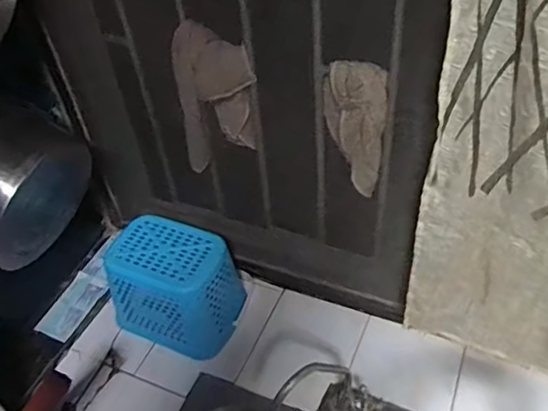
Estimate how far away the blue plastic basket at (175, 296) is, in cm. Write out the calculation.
Endpoints: (103, 257), (240, 313)
Real size: about 22.6 cm
Size in the image = sqrt((240 - 103)^2 + (313 - 257)^2) = 148 px
Focal length: about 550 px
Distance from the camera = focal length * real size / size in the image = 550 * 22.6 / 148 = 84.0 cm
